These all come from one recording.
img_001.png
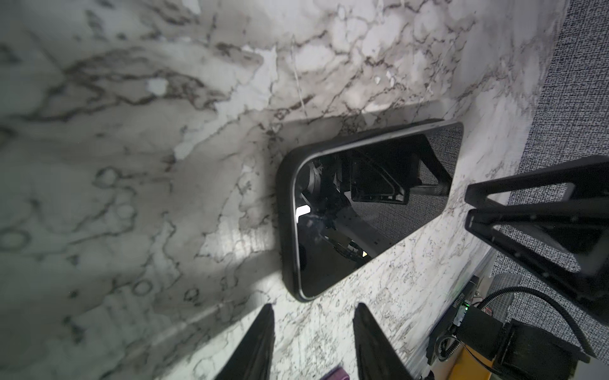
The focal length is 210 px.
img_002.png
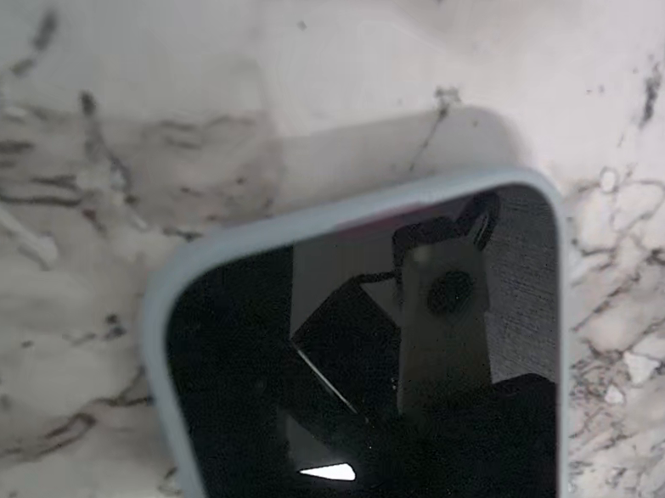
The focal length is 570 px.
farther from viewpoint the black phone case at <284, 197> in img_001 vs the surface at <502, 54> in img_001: the surface at <502, 54> in img_001
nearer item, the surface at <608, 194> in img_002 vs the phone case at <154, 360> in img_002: the phone case at <154, 360> in img_002
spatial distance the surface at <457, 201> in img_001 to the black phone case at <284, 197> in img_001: 24.8 cm
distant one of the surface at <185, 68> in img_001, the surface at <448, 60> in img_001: the surface at <448, 60> in img_001
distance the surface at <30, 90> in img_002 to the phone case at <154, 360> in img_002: 3.5 cm
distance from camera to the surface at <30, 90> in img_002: 7.9 cm
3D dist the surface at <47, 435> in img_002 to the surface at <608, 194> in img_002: 11.3 cm
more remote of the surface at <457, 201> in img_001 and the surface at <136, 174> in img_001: the surface at <457, 201> in img_001
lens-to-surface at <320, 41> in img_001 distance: 8.6 cm
